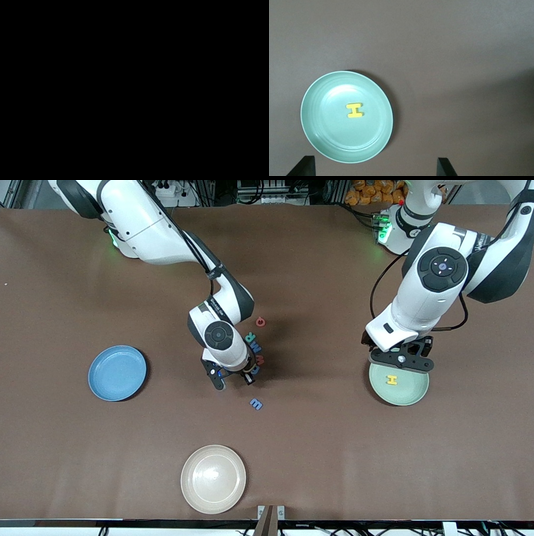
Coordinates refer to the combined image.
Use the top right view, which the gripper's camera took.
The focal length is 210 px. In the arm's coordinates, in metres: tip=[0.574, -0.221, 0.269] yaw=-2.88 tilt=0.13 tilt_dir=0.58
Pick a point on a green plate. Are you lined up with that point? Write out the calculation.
Green plate: pixel (319, 135)
Going straight down, the gripper lands at: (400, 102)
Offset right in the image ≈ -0.180 m
Offset up in the image ≈ -0.074 m
Image right, in the arm's axes = (cos(yaw), sin(yaw)) = (cos(-2.88), sin(-2.88)) = (-0.966, -0.259)
Image up, in the arm's axes = (-sin(yaw), cos(yaw)) = (0.259, -0.966)
Move = offset right × image right + offset up × image up = -0.180 × (-0.966, -0.259) + (-0.074) × (0.259, -0.966) = (0.155, 0.118) m
New position = tip + move = (0.574, -0.221) + (0.155, 0.118) = (0.729, -0.103) m
Length of the move = √(0.155² + 0.118²) = 0.195 m
Lined up (within 0.02 m)? 0.195 ≥ 0.02, so no
